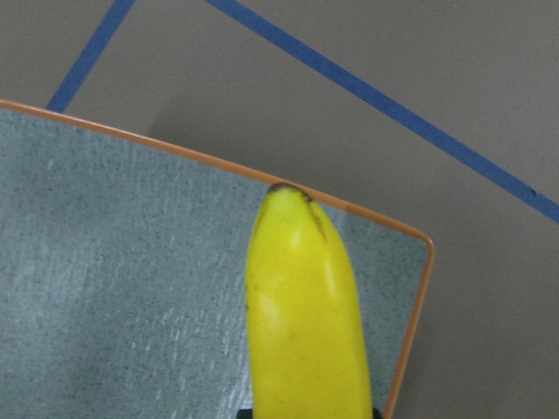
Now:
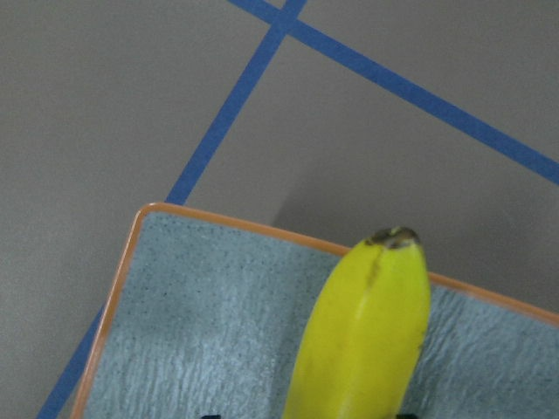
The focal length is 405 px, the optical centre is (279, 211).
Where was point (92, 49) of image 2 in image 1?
out of view
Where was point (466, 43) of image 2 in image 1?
out of view
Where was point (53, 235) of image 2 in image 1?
out of view
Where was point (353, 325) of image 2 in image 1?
moved
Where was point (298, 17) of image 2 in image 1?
out of view
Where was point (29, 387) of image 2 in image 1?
out of view
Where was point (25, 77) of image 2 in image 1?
out of view
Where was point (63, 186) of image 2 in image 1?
out of view
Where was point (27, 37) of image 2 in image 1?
out of view
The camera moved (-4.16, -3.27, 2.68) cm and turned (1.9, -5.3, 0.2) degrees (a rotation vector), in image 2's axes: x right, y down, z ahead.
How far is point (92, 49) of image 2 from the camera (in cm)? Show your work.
Same point in image 1: out of view, so can't triangulate
Depth by eye ≈ 23.7 cm
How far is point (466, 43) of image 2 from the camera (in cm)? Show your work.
Same point in image 1: out of view, so can't triangulate
Depth by eye ≈ 21.8 cm
